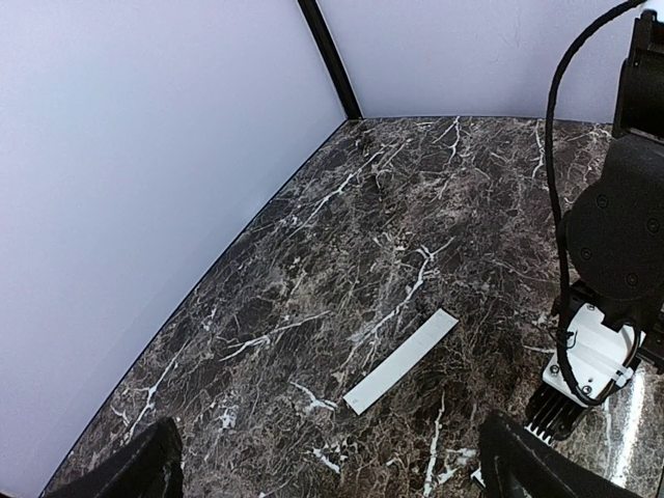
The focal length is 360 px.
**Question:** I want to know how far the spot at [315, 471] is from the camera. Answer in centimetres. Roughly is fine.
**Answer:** 31 cm

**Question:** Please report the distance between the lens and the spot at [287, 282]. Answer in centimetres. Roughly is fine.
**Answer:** 53 cm

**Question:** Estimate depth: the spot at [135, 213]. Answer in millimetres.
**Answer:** 536 mm

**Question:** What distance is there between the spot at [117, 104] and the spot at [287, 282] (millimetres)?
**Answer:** 402 mm

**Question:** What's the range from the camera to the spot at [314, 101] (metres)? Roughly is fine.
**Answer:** 0.82 m

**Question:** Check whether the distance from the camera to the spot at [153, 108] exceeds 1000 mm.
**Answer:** no

